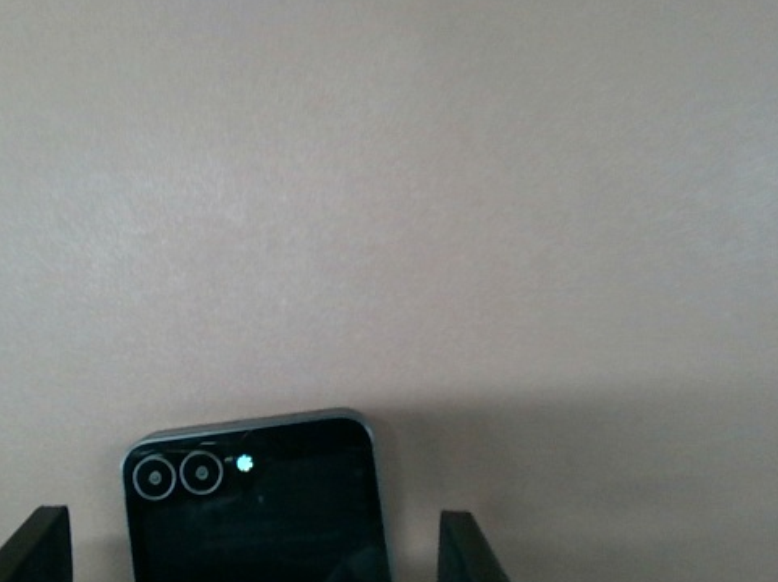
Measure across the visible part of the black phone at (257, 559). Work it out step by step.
True span: about 7.2 cm
Endpoints: (135, 574), (386, 544)
Span in pixels = sqrt((386 - 135)^2 + (574 - 544)^2) = 253 px
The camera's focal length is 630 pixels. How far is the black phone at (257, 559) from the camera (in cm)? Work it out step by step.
Depth = focal length * true span / span in pixels = 630 * 7.2 / 253 = 17.9 cm
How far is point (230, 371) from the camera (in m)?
0.191
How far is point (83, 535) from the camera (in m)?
0.190
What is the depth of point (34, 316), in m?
0.195
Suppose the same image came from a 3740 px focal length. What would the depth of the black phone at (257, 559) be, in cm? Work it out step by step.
Depth = focal length * true span / span in pixels = 3740 * 7.2 / 253 = 106.4 cm
